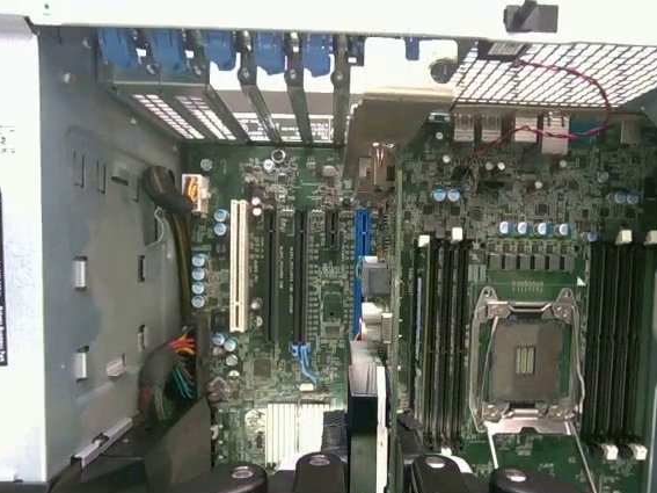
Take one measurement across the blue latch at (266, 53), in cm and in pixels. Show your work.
Actual span ~ 1.2 cm
Edges: (254, 53), (284, 53)
Span in pixels = 284 - 254 = 30 px
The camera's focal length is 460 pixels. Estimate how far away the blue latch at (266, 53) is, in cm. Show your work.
Depth = focal length * actual span / span in pixels = 460 * 1.2 / 30 = 18.4 cm
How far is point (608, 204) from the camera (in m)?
0.314
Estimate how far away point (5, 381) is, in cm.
16.5
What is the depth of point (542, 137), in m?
0.281
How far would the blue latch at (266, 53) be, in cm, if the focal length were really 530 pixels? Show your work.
Depth = focal length * actual span / span in pixels = 530 * 1.2 / 30 = 21.2 cm
